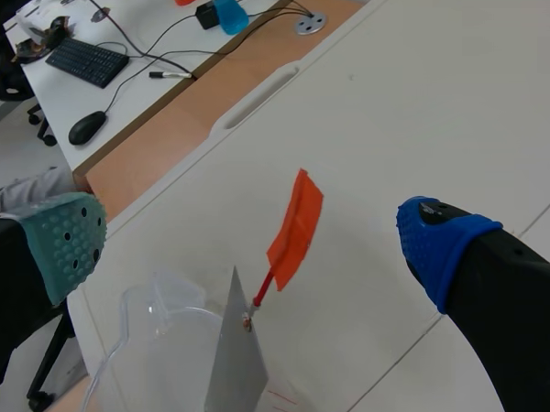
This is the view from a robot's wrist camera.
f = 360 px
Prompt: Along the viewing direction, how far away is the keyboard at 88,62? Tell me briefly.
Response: 102.7 centimetres or so.

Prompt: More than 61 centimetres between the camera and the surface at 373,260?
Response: No.

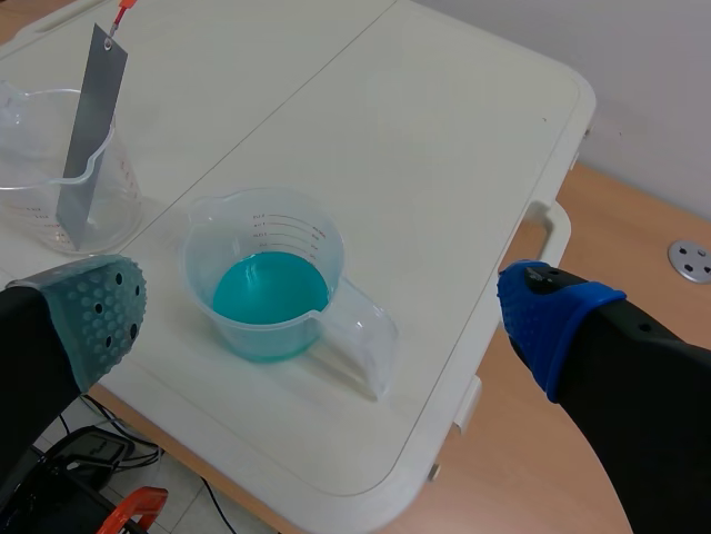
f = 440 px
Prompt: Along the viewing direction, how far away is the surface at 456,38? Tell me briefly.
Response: 52.4 centimetres or so.

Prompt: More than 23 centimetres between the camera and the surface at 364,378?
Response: Yes.

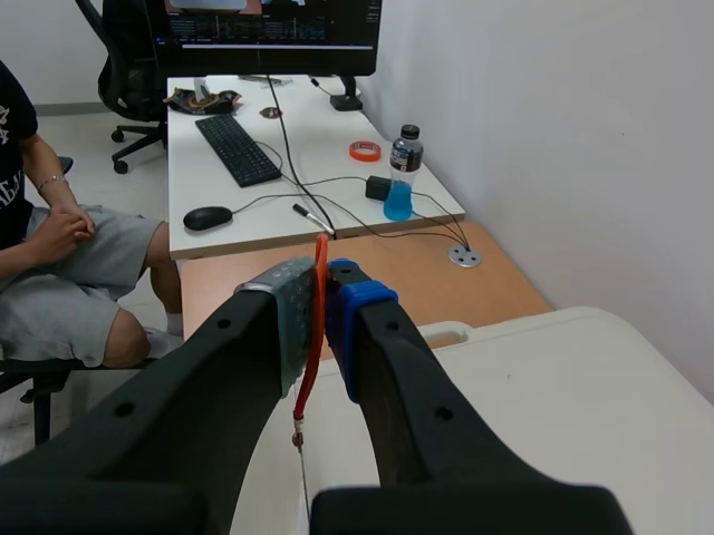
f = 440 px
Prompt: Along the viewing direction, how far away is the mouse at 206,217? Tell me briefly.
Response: 94.5 centimetres or so.

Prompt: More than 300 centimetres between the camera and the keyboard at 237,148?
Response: No.

